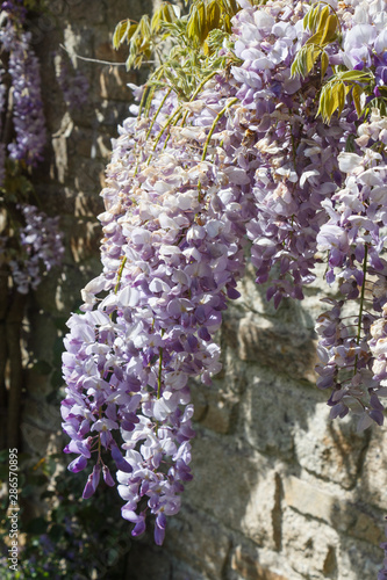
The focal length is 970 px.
Measured from the camera, the vine stem at [362, 302] is 77.5 cm away.
In camera coordinates, the hanging flower raceme at [157, 299] has a depth of 75.2 cm.
In the real scene, the hanging flower raceme at [157, 299] and the vine stem at [362, 302] are separated by 16.4 cm, point to point.
The surface at [292, 183] has a depth from the camera of 76.7 cm.
